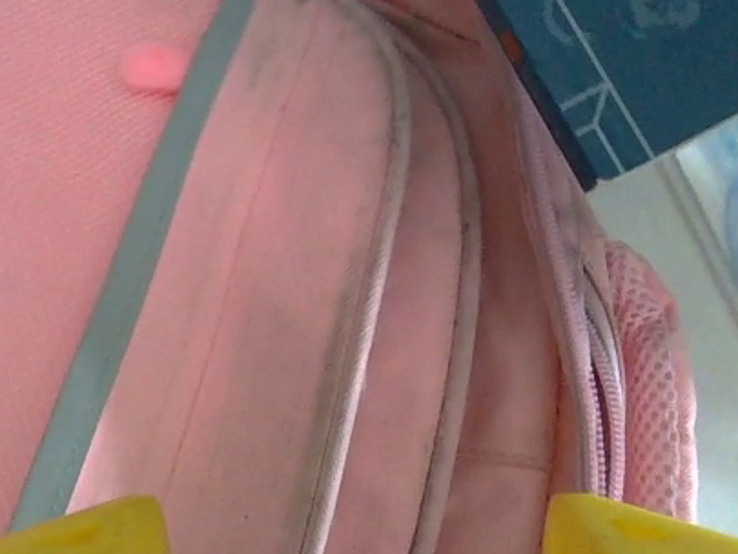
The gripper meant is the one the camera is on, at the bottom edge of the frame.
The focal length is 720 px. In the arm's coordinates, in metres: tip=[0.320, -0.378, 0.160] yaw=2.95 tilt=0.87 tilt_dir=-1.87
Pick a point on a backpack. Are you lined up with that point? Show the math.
Backpack: at (170, 194)
Going straight down, the gripper lands at: (322, 542)
Offset right in the image ≈ -0.037 m
Offset up in the image ≈ 0.077 m
Image right, in the arm's axes = (cos(yaw), sin(yaw)) = (cos(2.95), sin(2.95)) = (-0.982, 0.190)
Image up, in the arm's axes = (-sin(yaw), cos(yaw)) = (-0.190, -0.982)
Move = offset right × image right + offset up × image up = -0.037 × (-0.982, 0.190) + 0.077 × (-0.190, -0.982) = (0.022, -0.083) m
Target = tip + move = (0.320, -0.378) + (0.022, -0.083) = (0.342, -0.461) m
Distance to move = √(0.022² + (-0.083)²) = 0.086 m
Lined up (within 0.02 m)? 0.086 ≥ 0.02, so no
